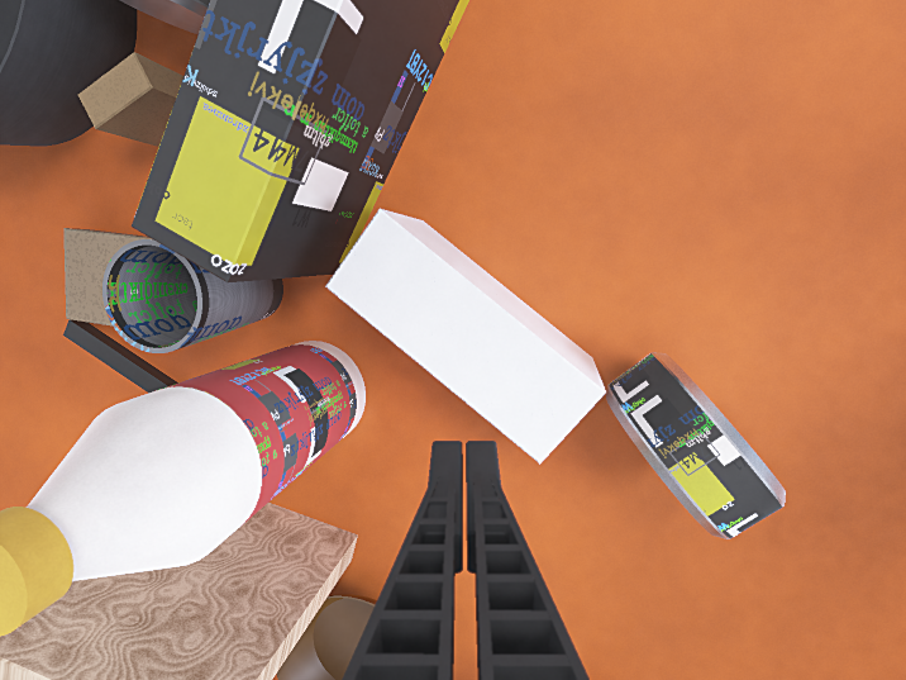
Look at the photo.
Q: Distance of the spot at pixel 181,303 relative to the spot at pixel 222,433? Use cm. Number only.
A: 13.0
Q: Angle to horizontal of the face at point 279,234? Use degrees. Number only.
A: 90
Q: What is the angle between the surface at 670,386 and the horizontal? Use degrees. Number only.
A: 54
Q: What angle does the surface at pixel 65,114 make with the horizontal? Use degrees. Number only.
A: 80
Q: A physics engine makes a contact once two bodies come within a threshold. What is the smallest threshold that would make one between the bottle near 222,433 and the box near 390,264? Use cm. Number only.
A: 5.0
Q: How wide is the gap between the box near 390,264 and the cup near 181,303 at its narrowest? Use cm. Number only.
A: 5.7
